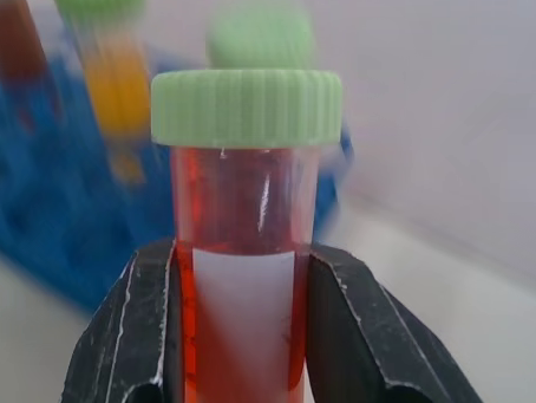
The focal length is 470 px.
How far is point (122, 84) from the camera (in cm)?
20.6
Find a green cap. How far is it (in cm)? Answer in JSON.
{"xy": [267, 108], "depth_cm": 7.2}
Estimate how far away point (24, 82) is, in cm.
24.8
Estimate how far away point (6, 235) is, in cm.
19.9
